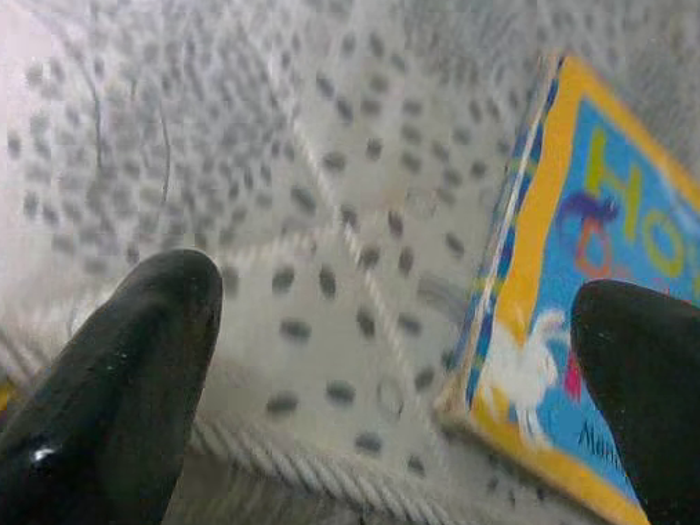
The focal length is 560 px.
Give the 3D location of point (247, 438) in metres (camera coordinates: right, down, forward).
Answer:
(-0.026, 0.045, 0.144)

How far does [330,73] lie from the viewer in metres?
0.192

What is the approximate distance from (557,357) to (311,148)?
0.370 ft

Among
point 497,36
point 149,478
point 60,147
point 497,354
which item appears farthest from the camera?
point 497,36

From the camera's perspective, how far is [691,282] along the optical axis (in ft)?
0.856

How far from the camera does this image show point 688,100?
0.330 m

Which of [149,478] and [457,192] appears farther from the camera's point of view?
[457,192]

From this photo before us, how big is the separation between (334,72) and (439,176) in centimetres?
5.2

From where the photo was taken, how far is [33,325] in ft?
0.415

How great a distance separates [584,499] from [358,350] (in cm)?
9.5

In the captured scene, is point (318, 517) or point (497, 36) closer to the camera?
point (318, 517)

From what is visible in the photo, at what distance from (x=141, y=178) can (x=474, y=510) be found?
0.136 m

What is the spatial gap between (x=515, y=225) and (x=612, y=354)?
126 millimetres

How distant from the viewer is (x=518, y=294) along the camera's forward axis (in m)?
0.199

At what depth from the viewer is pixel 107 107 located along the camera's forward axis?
0.149 meters

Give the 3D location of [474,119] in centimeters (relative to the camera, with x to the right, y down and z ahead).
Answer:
(5.0, -5.7, 22.2)

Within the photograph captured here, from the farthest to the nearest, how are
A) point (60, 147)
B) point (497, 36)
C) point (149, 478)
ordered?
point (497, 36)
point (60, 147)
point (149, 478)

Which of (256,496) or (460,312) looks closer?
(256,496)

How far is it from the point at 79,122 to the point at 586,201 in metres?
0.194

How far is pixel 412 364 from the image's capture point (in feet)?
0.570

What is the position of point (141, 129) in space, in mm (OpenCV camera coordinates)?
(-56, -36, 152)

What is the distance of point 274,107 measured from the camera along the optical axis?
176mm

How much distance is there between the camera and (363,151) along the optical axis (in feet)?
0.620
